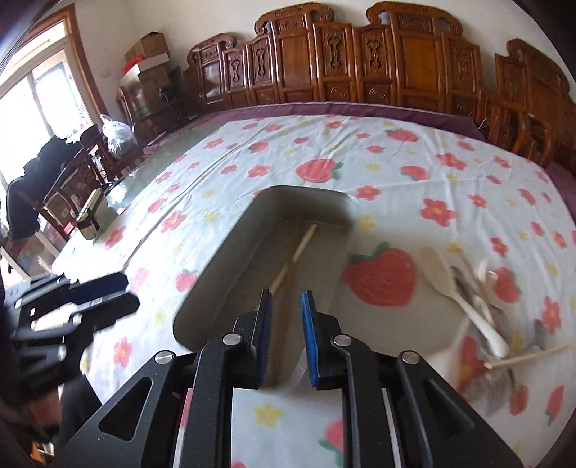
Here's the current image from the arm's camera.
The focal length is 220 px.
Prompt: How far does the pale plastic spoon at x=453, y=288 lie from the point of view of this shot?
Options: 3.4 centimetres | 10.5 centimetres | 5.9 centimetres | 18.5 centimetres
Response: 18.5 centimetres

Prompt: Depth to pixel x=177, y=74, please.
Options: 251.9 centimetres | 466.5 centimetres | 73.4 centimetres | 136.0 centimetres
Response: 136.0 centimetres

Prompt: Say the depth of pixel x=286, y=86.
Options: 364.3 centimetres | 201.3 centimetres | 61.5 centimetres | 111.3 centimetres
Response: 111.3 centimetres

